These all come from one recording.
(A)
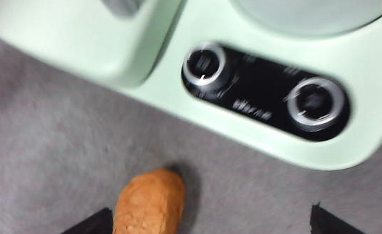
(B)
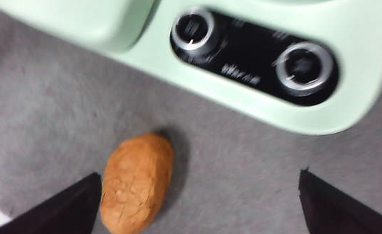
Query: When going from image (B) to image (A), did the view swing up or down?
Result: Up.
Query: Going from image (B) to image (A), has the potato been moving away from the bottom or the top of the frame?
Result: The top.
